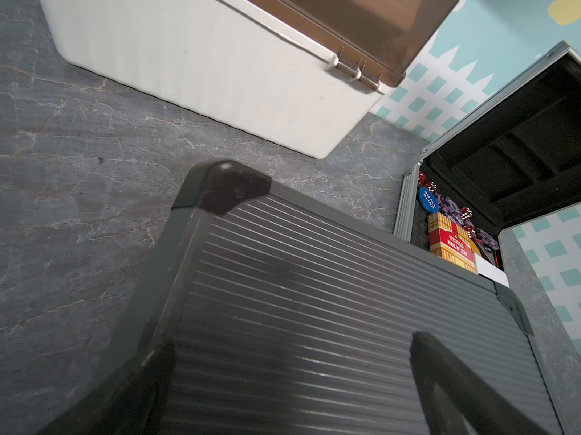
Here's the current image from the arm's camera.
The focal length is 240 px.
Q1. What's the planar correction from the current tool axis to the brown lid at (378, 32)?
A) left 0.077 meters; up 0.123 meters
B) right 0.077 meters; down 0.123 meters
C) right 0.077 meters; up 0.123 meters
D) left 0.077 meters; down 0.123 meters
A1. C)

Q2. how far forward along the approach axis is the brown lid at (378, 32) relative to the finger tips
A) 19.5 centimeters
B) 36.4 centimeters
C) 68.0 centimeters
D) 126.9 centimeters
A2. A)

